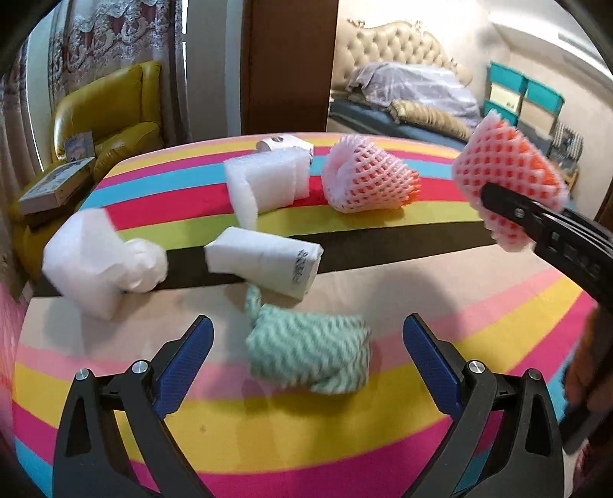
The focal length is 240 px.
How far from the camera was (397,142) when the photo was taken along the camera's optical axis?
1.396 ft

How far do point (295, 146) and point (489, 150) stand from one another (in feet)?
0.590

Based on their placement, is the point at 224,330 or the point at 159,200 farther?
the point at 159,200

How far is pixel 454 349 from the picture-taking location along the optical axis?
7.5cm

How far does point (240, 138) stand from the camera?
37.6cm

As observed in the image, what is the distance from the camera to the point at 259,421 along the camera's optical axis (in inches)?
4.02

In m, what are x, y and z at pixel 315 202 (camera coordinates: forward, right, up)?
(0.241, 0.006, 0.052)

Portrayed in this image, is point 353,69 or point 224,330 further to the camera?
point 353,69

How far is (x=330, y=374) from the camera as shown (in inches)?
4.08

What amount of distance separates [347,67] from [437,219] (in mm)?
1846

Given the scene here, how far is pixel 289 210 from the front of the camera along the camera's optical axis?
230 millimetres

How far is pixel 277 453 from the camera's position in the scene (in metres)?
0.090

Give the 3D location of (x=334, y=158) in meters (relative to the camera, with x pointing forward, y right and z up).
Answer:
(0.219, 0.025, 0.093)

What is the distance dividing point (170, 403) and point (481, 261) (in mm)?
272

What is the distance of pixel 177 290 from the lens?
0.155m

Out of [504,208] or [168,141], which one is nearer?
[504,208]

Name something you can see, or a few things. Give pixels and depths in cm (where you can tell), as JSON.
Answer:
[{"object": "counter", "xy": [267, 440], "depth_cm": 9.5}, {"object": "tissue pack", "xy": [264, 262], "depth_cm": 13.9}, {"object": "foam sheet", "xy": [264, 186], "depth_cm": 19.6}, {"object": "cloth", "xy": [308, 354], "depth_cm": 10.1}, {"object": "net sleeve", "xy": [369, 177]}]

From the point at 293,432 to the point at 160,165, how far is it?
1.281 feet
